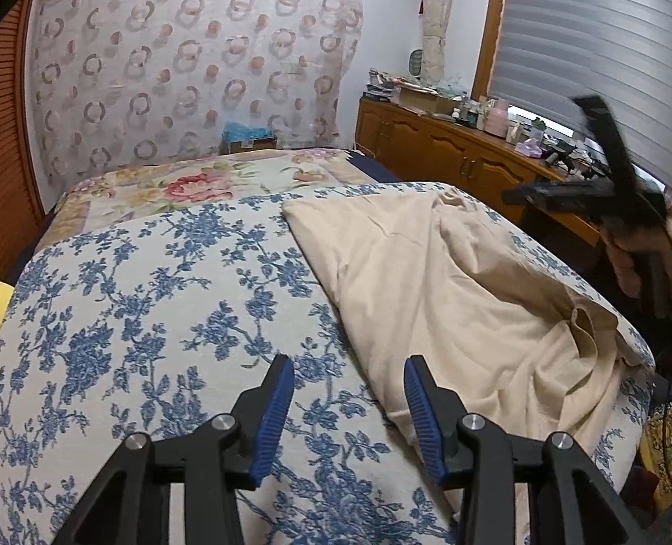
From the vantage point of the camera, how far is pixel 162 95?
4.763 ft

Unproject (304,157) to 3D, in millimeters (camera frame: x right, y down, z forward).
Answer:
(-152, -546, 1382)

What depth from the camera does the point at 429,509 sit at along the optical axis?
0.122m

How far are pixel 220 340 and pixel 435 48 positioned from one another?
2354mm

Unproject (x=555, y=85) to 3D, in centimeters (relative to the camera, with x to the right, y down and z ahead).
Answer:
(125.1, -111.7, 118.9)

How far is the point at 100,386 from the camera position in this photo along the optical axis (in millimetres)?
151

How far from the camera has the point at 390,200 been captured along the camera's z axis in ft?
1.289

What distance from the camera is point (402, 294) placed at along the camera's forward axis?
24.8cm

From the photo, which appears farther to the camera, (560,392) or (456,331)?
(456,331)

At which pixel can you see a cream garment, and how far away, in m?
(454, 282), 0.273 m

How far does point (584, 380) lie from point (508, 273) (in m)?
0.127

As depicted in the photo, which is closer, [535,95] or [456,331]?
[456,331]

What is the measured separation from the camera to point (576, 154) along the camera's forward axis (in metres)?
1.129

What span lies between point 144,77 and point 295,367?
2044 mm

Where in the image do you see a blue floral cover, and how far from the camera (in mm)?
(154, 332), 196 mm

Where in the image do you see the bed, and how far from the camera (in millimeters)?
[119,312], 204 millimeters

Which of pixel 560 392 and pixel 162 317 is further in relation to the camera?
pixel 162 317

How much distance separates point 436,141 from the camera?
5.214 ft

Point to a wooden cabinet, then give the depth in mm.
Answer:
(434, 147), 1618 mm

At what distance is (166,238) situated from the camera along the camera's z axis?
11.47 inches

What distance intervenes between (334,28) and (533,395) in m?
2.315
